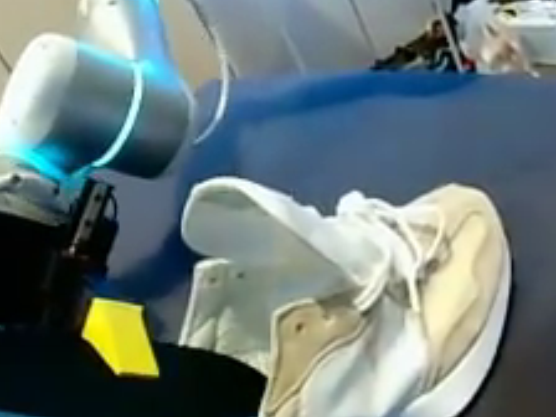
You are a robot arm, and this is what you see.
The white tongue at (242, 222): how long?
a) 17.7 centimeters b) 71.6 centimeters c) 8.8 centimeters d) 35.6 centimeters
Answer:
c
